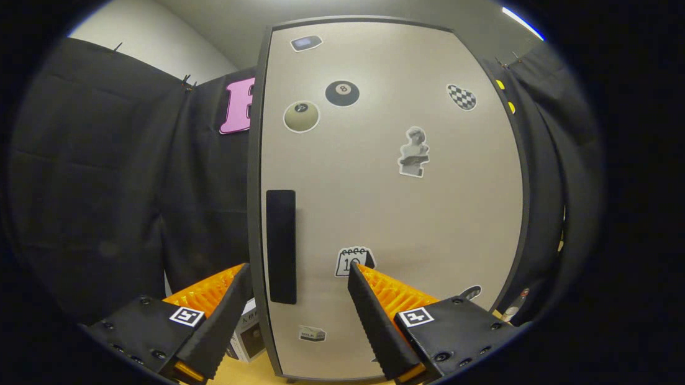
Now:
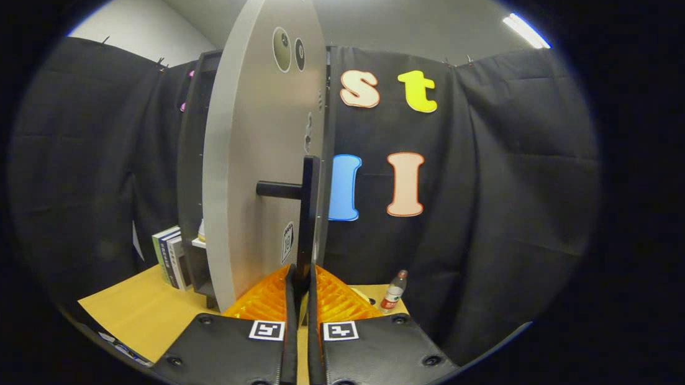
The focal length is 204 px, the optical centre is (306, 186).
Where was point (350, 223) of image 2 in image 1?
hidden
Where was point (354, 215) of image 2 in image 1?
hidden
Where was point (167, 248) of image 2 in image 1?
hidden
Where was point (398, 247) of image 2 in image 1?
hidden
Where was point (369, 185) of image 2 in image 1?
hidden
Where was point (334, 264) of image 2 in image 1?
hidden
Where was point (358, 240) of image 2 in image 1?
hidden
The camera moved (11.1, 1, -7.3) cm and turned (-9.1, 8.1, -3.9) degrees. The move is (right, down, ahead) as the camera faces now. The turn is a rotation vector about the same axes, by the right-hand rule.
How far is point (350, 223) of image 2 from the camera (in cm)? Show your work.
In image 1: hidden, so can't triangulate
Depth by eye ≈ 68.7 cm
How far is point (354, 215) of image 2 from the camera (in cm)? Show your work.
In image 1: hidden, so can't triangulate
Depth by eye ≈ 68.4 cm
